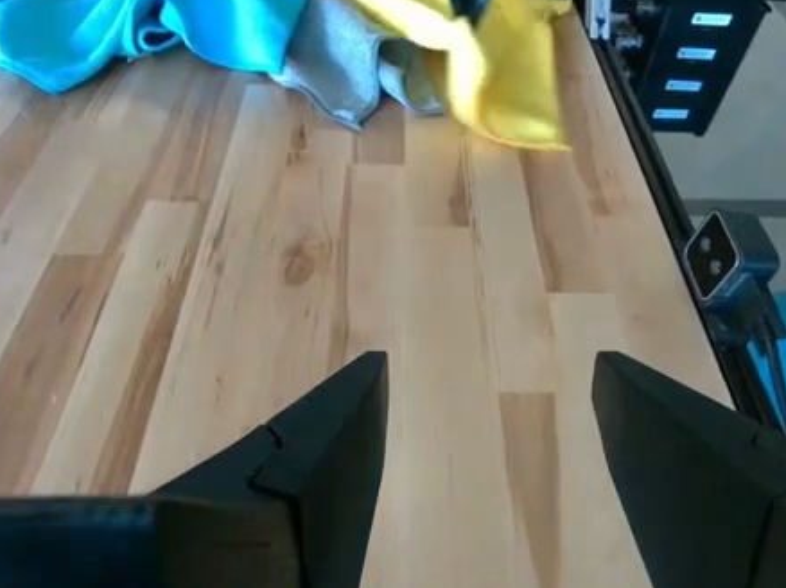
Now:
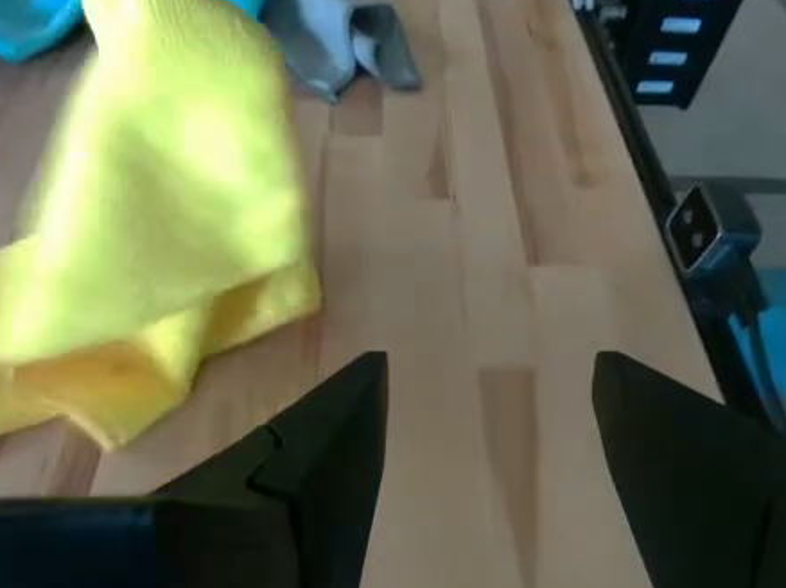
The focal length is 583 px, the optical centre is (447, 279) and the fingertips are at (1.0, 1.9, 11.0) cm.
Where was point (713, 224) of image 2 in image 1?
[731, 252]
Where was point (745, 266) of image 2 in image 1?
[763, 293]
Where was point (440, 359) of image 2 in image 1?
[461, 381]
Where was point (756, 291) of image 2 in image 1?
[775, 318]
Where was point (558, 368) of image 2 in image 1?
[577, 392]
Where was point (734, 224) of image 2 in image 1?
[752, 253]
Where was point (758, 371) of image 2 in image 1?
[776, 395]
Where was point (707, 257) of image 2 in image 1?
[725, 285]
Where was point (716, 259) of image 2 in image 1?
[734, 287]
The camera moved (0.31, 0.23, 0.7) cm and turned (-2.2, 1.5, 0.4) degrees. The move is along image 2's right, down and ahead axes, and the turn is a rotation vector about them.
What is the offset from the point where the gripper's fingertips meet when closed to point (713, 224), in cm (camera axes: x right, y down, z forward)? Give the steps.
Same point in image 1: (731, 252)
Lens distortion: small
With the camera's turn undone = (731, 252) rotated by (2.2, -1.5, -0.4) degrees = (713, 228)
Parallax in y = 228 - 224 = 4 px, too small to triangulate
Depth by eye ≈ 32.9 cm
Right of the camera = (x - centre x) * depth / focal length = (713 - 447) * 32.9 / 583 = 15.0 cm
Down from the camera = (y - centre y) * depth / focal length = (224 - 279) * 32.9 / 583 = -3.1 cm
Offset = (right, down, depth) - fingertips = (15.0, -3.1, 32.9) - (1.0, 1.9, 11.0) = (14.0, -5.0, 21.9) cm
Is that point where the fingertips would close? no
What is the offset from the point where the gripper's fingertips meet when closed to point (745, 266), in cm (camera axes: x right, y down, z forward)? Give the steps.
Same point in image 1: (763, 293)
Lens distortion: small
With the camera's turn undone = (763, 293) rotated by (2.2, -1.5, -0.4) degrees = (744, 268)
Parallax in y = 268 - 266 = 2 px, too small to triangulate
Depth by eye ≈ 32.4 cm
Right of the camera ≈ 16.7 cm
Down from the camera ≈ -0.8 cm
Offset = (right, down, depth) - fingertips = (16.7, -0.8, 32.4) - (1.0, 1.9, 11.0) = (15.7, -2.7, 21.4) cm
Is that point where the fingertips would close? no
